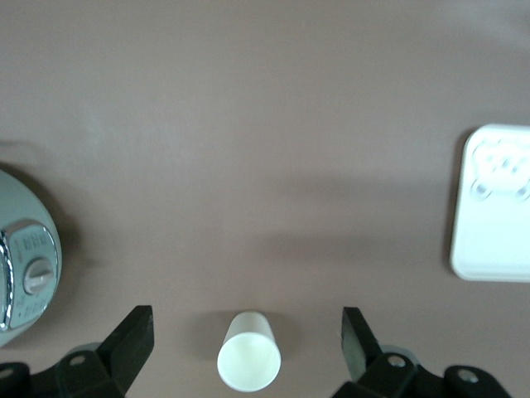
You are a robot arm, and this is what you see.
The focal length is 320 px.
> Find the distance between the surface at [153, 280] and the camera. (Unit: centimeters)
45.4 centimeters from the camera.
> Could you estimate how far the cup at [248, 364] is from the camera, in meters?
Depth: 0.382 meters.
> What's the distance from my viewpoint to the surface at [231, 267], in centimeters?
Approximately 45.8 centimeters.
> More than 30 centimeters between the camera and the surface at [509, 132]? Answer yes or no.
yes
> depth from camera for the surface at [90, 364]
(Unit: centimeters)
Depth: 10.2 centimeters.
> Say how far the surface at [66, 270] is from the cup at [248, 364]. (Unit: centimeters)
I get 28.2 centimeters.
